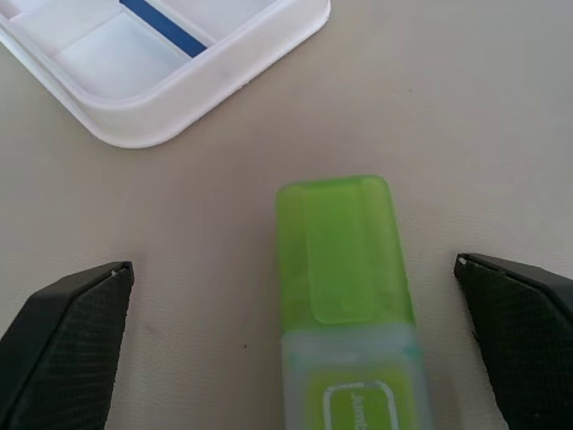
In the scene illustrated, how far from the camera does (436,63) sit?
0.434ft

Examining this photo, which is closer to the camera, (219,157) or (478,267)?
(478,267)

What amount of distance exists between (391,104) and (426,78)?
0.50 inches

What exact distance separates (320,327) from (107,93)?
0.317 feet

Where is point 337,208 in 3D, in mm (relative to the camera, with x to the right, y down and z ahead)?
(9, -1, 90)

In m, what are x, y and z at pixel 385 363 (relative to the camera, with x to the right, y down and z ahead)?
(0.016, 0.024, 0.076)

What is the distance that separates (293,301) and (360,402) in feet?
0.065

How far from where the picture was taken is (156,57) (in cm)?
14.1

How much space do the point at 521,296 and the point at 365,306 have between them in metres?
0.024

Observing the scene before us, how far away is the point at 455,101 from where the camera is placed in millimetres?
125

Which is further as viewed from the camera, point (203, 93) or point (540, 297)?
point (203, 93)

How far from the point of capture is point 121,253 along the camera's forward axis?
0.358 feet

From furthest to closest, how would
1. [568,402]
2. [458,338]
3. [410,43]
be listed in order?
[410,43] → [458,338] → [568,402]

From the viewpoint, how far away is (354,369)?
76 millimetres

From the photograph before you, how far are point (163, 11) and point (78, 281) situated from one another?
0.094m

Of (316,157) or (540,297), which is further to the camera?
(316,157)

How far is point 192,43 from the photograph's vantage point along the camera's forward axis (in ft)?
0.448

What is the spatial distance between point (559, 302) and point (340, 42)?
0.096 metres

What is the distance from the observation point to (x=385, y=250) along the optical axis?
0.086m

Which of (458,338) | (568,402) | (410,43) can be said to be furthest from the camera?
(410,43)

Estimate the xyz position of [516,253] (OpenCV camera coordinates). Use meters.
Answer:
(0.049, 0.008, 0.103)

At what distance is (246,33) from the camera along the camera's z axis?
119mm

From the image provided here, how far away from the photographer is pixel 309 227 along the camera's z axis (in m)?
0.089
